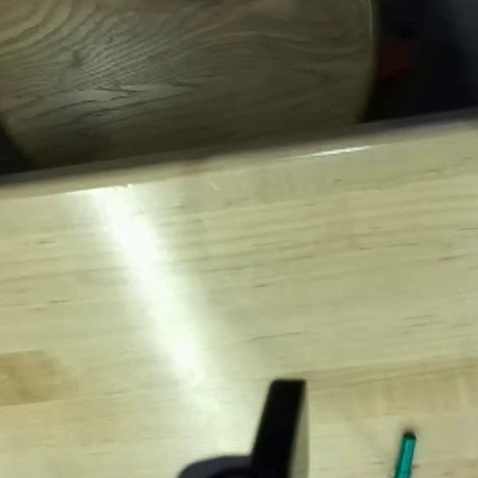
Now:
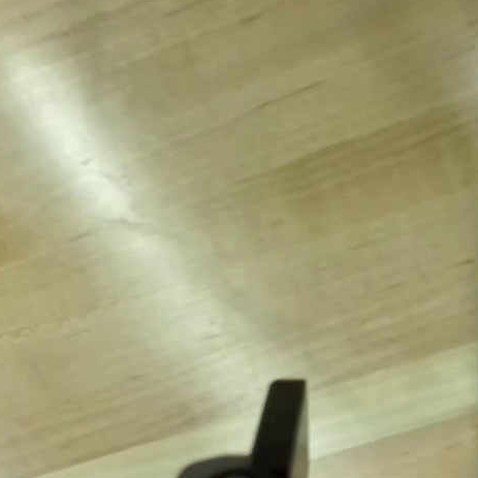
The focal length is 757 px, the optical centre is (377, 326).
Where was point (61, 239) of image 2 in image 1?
[100, 392]
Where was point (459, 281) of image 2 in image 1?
[374, 475]
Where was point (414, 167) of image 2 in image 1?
[356, 397]
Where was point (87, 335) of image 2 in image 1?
[102, 457]
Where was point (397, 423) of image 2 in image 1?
out of view
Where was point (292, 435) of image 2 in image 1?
on the gripper
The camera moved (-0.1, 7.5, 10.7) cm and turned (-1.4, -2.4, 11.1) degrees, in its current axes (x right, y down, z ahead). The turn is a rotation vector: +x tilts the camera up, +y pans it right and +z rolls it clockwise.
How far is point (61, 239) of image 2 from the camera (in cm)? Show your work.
In image 1: (100, 392)
Lens distortion: small
Without the rotation = (100, 392) rotated by (1.4, 2.4, -11.1) degrees = (152, 421)
Disparity in y = 421 - 239 = 182 px
Pixels from centre = 421 - 326 = 95 px
Depth = (focal length · move down - pixels from centre · move ahead) / disparity = (757 · 7.5 - 95 · 10.7) / 182 = (5677.5 - 1016.5) / 182 = 4661 / 182 = 25.6 cm
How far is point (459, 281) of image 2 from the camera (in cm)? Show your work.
In image 1: (374, 475)
Lens distortion: small
Without the rotation = (374, 475) rotated by (1.4, 2.4, -11.1) degrees = (432, 451)
Disparity in y = 451 - 281 = 170 px
Pixels from centre = 451 - 326 = 125 px
Depth = (focal length · move down - pixels from centre · move ahead) / disparity = (757 · 7.5 - 125 · 10.7) / 170 = (5677.5 - 1337.5) / 170 = 4340 / 170 = 25.5 cm
